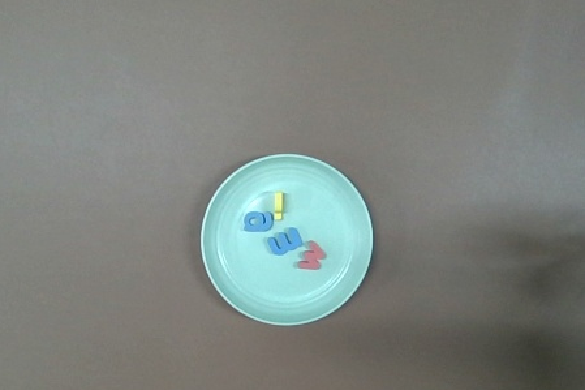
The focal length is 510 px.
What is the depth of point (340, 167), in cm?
60.3
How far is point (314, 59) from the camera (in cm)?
58.6
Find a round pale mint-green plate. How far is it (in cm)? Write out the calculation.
Location: (263, 286)
Opposite edges: (286, 154), (286, 325)
Span in pixels = 325 - 154 = 171 px
True span ≈ 20.0 cm
Depth = focal length × true span / span in pixels = 510 × 20.0 / 171 = 59.6 cm
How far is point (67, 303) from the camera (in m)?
0.616
